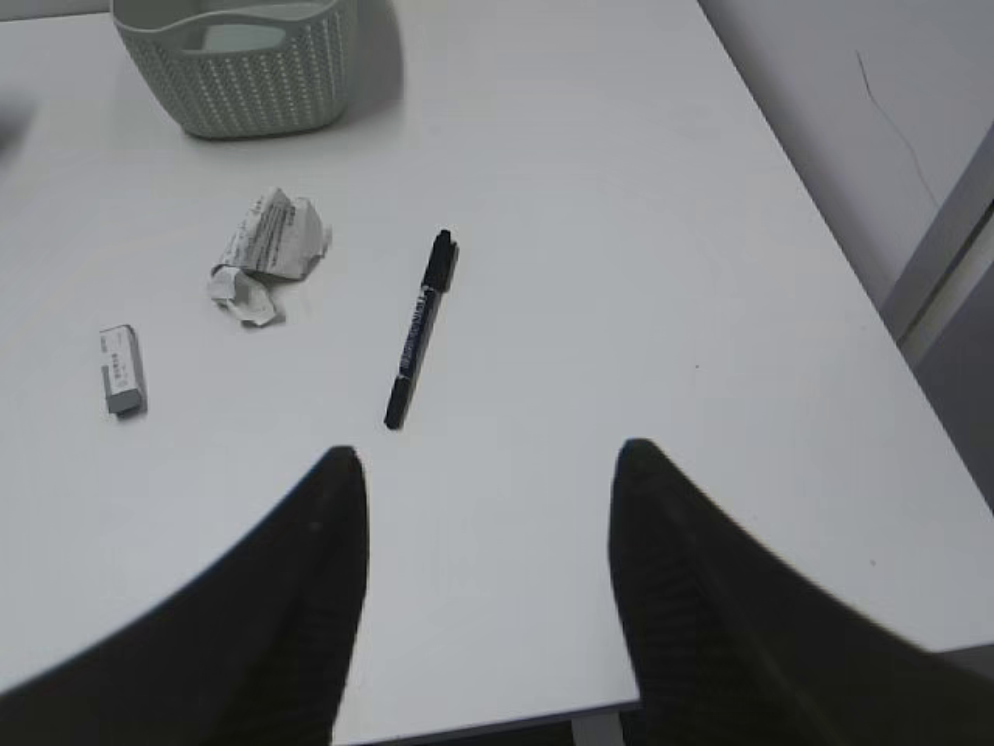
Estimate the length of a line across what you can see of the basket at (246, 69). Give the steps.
True span ≈ 13.0 cm
Edges: (139, 69), (351, 69)
Span in the image = 351 − 139 = 212 px
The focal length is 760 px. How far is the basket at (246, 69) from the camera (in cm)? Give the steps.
Distance = focal length × true span / span in the image = 760 × 13.0 / 212 = 46.6 cm
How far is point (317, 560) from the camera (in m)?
0.090
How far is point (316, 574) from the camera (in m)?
0.090
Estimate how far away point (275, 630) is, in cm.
7.3
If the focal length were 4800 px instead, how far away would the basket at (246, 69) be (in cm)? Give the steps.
Distance = focal length × true span / span in the image = 4800 × 13.0 / 212 = 294.3 cm
